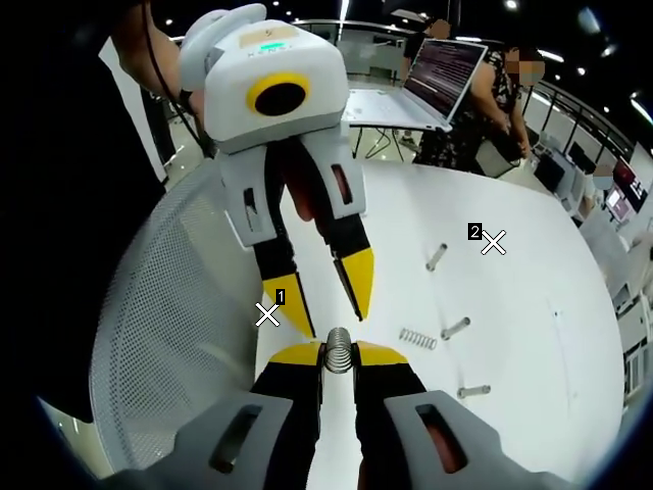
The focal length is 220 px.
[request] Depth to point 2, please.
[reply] 378 mm.
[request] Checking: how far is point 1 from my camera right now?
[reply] 273 mm.
